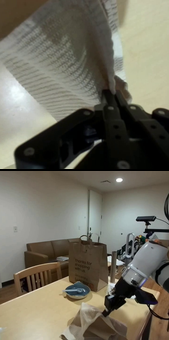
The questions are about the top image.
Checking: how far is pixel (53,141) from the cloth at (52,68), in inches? Estimated: 3.9 in.
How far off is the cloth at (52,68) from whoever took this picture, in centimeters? About 17.7 cm from the camera.
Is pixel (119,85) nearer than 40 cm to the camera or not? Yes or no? yes
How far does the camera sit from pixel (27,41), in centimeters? 16.8 cm, roughly.
